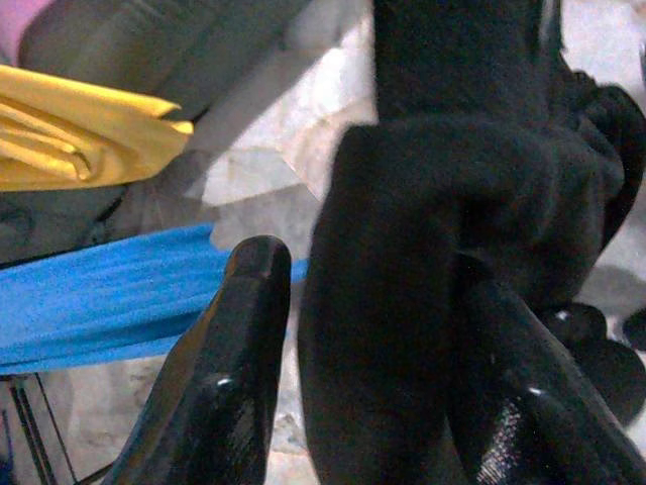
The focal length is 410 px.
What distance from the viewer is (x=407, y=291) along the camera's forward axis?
2.84 inches

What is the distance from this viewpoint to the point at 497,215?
0.252 feet

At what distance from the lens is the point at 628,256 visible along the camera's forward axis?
61.0 cm

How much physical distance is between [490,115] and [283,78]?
936mm

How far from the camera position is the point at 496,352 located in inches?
2.47

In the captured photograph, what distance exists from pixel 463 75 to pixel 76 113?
2.321 ft

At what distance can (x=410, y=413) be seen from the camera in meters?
0.077

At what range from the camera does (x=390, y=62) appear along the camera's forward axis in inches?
3.07

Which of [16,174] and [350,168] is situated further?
[16,174]

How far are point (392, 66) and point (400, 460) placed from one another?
0.076 metres

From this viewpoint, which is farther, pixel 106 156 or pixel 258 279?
pixel 106 156

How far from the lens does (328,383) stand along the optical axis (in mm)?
79

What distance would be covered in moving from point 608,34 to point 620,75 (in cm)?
7.3

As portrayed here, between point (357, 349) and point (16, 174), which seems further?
point (16, 174)

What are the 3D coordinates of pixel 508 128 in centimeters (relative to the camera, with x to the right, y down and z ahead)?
(3.3, -2.0, 7.3)

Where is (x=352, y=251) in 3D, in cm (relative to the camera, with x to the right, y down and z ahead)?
(0.5, 0.2, 7.4)

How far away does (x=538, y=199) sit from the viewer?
0.078 metres

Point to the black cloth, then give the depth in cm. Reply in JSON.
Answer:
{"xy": [404, 304], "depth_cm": 7.3}
